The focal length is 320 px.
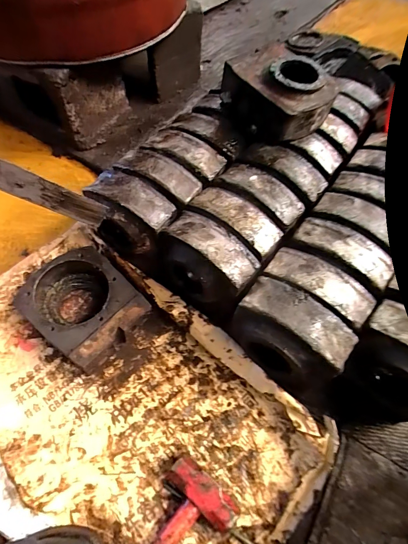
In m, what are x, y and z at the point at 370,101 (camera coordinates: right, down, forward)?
(0.338, -0.347, 0.646)

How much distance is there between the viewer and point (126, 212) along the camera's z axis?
51.1cm

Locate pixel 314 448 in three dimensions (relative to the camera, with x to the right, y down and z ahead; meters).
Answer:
(0.163, 0.260, 0.468)

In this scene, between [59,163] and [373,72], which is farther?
[59,163]

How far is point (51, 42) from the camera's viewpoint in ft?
2.067

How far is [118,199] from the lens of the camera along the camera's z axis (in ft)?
1.689

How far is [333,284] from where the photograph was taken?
1.482 feet

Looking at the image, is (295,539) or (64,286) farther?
(64,286)

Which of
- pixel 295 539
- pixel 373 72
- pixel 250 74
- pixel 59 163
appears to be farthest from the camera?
pixel 59 163

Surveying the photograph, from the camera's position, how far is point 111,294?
1.787 ft

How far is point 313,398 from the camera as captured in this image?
54.2 cm

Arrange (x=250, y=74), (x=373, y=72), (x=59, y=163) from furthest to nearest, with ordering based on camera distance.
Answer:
(x=59, y=163), (x=373, y=72), (x=250, y=74)

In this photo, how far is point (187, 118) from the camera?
618mm

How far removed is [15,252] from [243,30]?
3.223ft

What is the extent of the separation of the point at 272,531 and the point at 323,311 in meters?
0.321

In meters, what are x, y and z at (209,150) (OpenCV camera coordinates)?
(0.010, -0.219, 0.575)

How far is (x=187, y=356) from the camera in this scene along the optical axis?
567 mm

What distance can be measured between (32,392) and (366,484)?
1.774ft

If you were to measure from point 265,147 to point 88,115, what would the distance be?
1.505 feet

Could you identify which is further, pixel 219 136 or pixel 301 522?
pixel 219 136

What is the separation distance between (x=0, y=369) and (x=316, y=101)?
686 millimetres

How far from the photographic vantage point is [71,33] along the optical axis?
0.625 meters

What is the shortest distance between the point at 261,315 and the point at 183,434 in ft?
0.782
